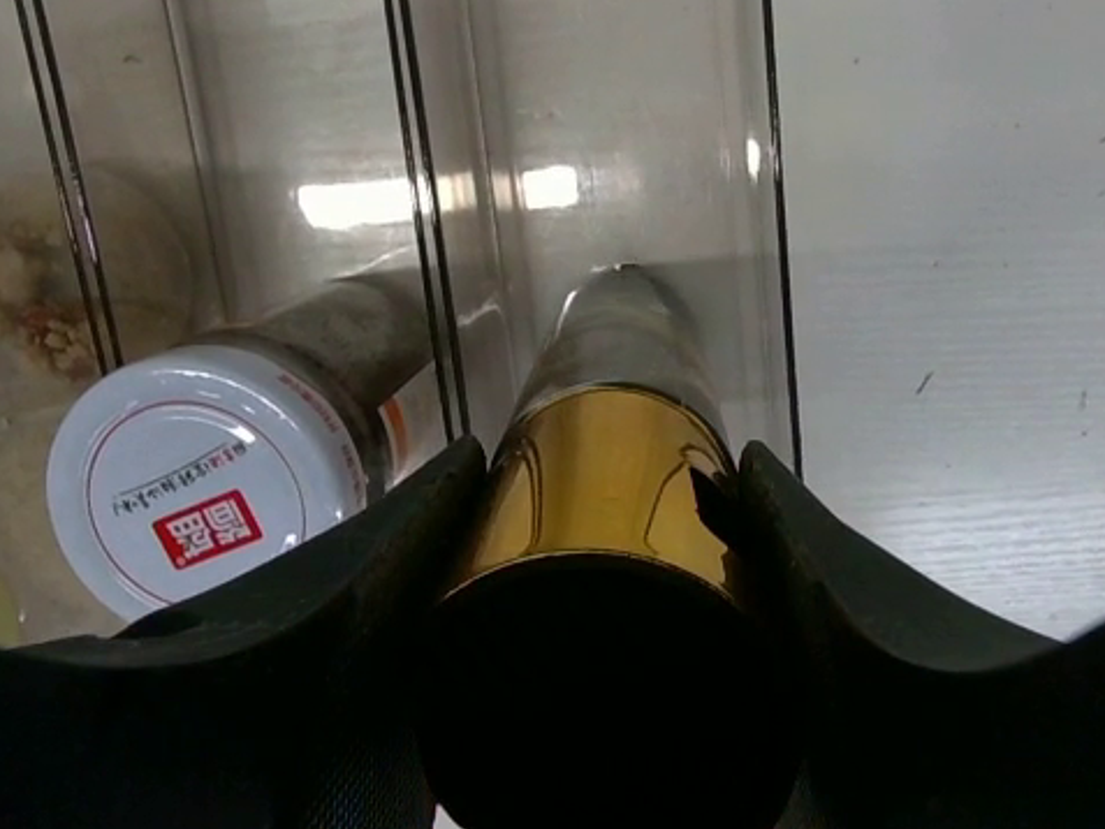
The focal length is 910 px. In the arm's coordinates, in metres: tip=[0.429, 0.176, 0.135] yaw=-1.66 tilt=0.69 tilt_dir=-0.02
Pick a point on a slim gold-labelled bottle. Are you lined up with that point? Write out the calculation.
Slim gold-labelled bottle: at (608, 719)
Going straight down, the gripper lands at: (610, 459)
Gap right in the picture: about 0.006 m
Gap up in the picture: about -0.010 m
Picture right, in the arm's axes = (cos(yaw), sin(yaw)) = (cos(-1.66), sin(-1.66)) = (-0.089, -0.996)
Picture up, in the arm's axes = (-sin(yaw), cos(yaw)) = (0.996, -0.089)
Move = gap right * picture right + gap up * picture up = 0.006 * (-0.089, -0.996) + (-0.010) * (0.996, -0.089) = (-0.010, -0.005) m
Target = tip + move = (0.429, 0.176) + (-0.010, -0.005) = (0.419, 0.171) m
Distance to move = sqrt((-0.010)^2 + (-0.005)^2) = 0.011 m
Lined up (within 0.02 m)? 0.011 < 0.02, so yes
